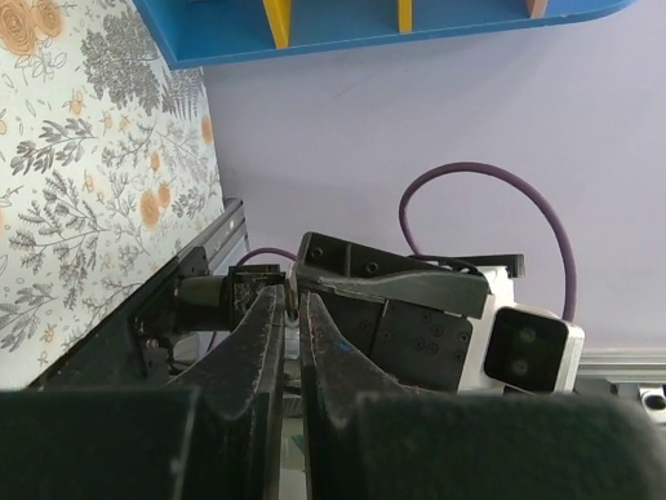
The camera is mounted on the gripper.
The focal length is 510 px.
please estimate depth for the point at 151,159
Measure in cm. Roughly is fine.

52

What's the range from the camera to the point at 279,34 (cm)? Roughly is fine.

53

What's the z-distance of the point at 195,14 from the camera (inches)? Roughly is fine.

23

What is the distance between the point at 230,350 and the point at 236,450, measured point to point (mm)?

33

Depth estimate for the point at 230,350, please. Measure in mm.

95

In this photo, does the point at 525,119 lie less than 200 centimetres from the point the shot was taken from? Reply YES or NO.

YES.

